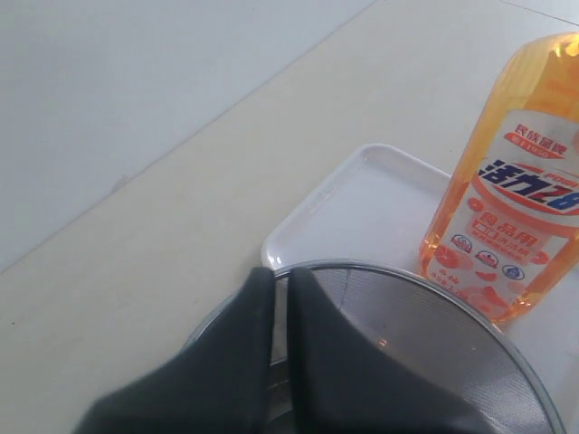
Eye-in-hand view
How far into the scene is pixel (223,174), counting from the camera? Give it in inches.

About 18.4 in.

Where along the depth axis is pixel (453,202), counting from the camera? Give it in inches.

About 11.6 in.

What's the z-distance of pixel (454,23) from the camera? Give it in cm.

About 64.6 cm.

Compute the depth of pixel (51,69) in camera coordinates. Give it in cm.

About 34.1 cm.

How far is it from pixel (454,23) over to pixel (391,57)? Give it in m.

About 0.129 m.

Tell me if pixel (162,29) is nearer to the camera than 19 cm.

No.

